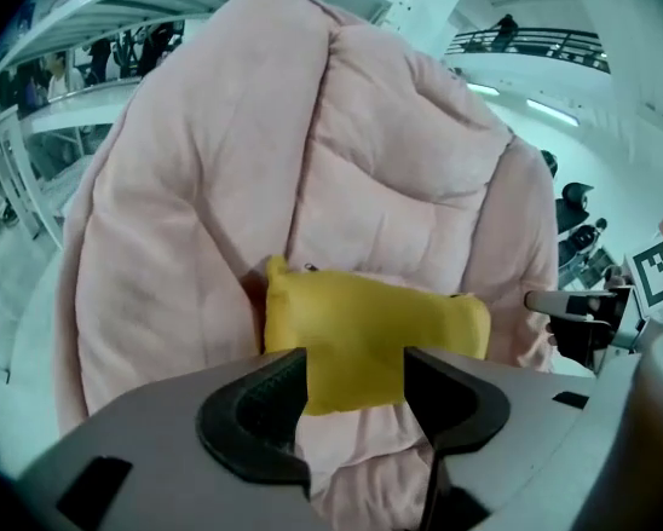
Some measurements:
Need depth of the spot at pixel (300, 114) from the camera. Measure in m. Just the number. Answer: 0.160
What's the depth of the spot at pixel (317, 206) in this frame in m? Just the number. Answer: 0.223
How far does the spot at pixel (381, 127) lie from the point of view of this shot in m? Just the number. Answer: 0.192
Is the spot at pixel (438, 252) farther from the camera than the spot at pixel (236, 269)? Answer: Yes.
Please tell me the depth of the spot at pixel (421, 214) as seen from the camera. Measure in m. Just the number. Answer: 0.278
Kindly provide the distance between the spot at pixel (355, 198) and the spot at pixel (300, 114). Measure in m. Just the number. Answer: 0.122
